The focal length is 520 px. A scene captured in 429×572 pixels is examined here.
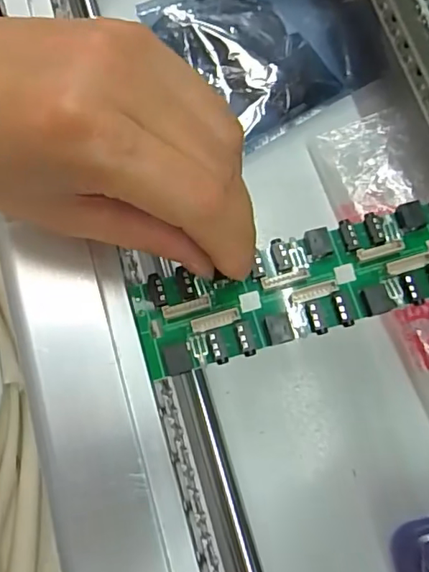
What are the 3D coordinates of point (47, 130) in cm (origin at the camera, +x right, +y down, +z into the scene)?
(-4.6, -4.4, 14.7)

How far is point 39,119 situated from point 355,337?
0.241m

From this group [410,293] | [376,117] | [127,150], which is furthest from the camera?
[376,117]

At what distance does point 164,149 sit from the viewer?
0.517 feet

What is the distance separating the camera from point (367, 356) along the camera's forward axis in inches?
12.83

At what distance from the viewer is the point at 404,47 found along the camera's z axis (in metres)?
0.294

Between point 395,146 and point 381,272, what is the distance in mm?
146

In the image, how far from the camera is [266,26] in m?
0.378

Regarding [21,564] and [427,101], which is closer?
[427,101]

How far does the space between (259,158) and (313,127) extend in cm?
4.3

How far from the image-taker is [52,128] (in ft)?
0.482

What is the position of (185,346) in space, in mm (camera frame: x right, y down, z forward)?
(-12, 25, 223)

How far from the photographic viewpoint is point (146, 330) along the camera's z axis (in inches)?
8.86

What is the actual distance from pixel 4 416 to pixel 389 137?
31.4cm

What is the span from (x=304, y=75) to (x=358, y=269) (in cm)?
18.8

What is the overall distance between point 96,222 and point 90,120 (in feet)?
0.170

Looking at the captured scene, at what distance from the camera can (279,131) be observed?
0.352 meters

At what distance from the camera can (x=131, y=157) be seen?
0.153m

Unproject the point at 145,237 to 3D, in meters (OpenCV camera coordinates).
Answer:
(-0.026, -0.019, 0.199)

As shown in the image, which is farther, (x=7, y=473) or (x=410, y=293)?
(x=7, y=473)

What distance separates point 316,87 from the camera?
35.7cm

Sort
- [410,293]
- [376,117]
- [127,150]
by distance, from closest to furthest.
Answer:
[127,150], [410,293], [376,117]

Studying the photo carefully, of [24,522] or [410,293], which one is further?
[24,522]
